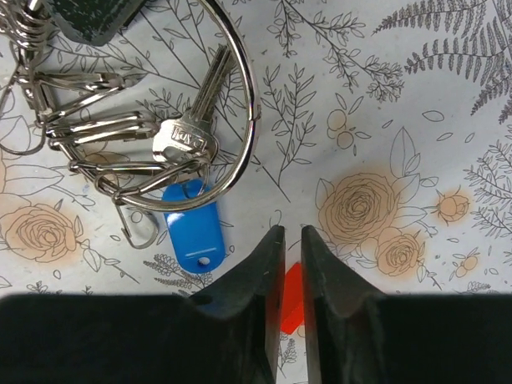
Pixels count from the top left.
[request] With scissors working down from the picture's top, which of the blue-capped key at <193, 225> or the silver key at <183, 138> do they reach first?
A. the silver key
B. the blue-capped key
[reply] A. the silver key
[request] If you stood behind the lens, would the blue-capped key at <193, 225> be on your right compared to the red block at <291, 309>?
A. no
B. yes
[reply] A. no
[request] Project the centers of the silver key at <183, 138> and the red block at <291, 309> onto the image's horizontal axis. Which end of the resulting interval, right or left, comes from the silver key at <183, 138>?
A. right
B. left
[reply] B. left
